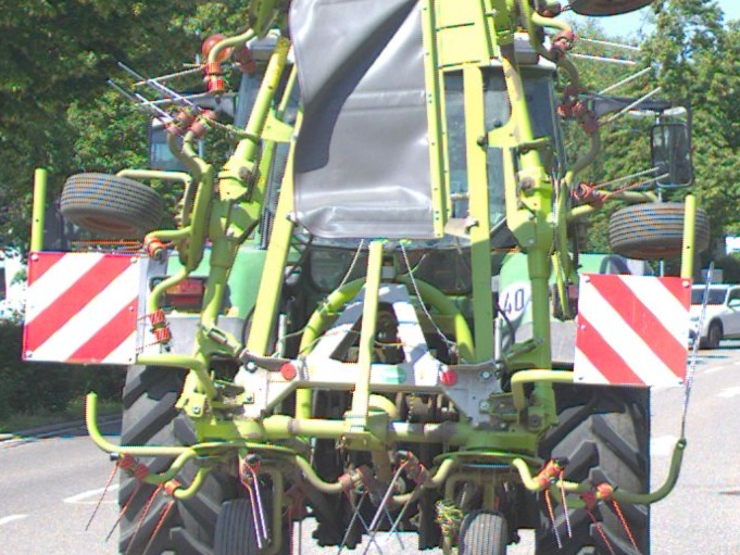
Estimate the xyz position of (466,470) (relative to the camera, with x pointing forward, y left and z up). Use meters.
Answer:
(14.10, -0.37, -0.73)

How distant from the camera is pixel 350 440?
14.3 meters

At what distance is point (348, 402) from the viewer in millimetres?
14371

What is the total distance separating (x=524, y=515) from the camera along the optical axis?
14628mm

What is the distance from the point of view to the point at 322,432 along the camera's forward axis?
14468 mm

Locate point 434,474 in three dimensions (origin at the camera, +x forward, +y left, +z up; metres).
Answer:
(16.12, -0.28, -0.84)

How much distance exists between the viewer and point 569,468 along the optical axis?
15688 mm

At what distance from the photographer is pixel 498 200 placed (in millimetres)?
14428

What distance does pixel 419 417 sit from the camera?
16.0m

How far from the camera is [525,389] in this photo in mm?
14639

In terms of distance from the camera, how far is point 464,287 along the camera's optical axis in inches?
640
